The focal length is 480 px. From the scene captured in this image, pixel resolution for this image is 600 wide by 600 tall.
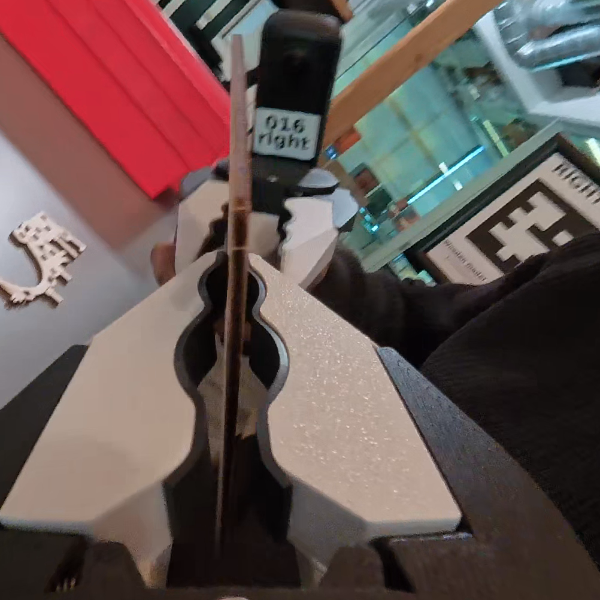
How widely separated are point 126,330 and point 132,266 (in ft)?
0.83

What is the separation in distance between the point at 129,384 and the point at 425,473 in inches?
1.98

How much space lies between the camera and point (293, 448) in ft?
0.25

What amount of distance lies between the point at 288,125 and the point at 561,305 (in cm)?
23.7

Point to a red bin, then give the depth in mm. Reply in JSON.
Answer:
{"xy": [69, 48], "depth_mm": 384}

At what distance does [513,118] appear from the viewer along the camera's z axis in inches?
195.23

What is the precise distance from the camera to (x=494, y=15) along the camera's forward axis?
3.85 metres

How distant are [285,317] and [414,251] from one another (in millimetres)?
846

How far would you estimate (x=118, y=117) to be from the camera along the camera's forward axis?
40.7 centimetres

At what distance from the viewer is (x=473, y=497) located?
7.1 centimetres

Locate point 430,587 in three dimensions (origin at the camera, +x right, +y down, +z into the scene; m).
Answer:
(0.015, 0.034, 0.060)

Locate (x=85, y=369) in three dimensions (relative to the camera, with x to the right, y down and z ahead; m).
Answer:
(-0.040, 0.013, 0.085)

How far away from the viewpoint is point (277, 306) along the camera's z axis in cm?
10.7

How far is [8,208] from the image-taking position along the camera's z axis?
0.812 feet

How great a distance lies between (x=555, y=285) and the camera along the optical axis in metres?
0.39

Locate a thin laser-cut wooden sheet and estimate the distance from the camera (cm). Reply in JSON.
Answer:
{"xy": [238, 160], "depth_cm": 9.8}
